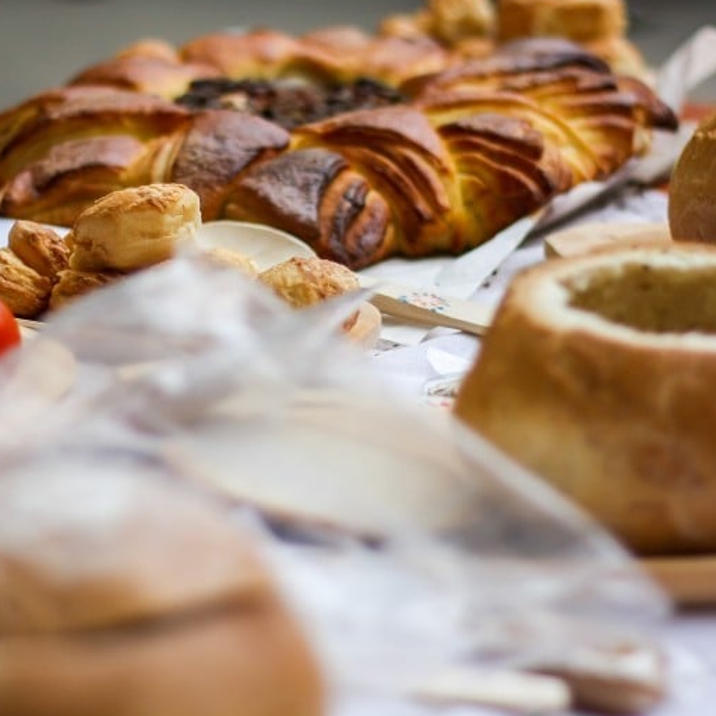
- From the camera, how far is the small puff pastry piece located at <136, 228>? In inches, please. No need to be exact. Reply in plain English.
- The camera sees the small puff pastry piece located at <136, 228> at a depth of 42 in.
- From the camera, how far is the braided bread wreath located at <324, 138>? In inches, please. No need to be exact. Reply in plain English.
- The camera sees the braided bread wreath located at <324, 138> at a depth of 51 in.
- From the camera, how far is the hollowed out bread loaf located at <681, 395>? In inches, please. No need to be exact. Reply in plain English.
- The camera sees the hollowed out bread loaf located at <681, 395> at a depth of 32 in.
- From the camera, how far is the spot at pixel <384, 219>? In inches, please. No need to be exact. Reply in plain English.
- The camera sees the spot at pixel <384, 219> at a depth of 49 in.
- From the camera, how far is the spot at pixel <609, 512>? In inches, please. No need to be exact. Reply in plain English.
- The camera sees the spot at pixel <609, 512> at a depth of 33 in.
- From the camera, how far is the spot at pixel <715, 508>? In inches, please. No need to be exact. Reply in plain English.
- The camera sees the spot at pixel <715, 508> at a depth of 33 in.
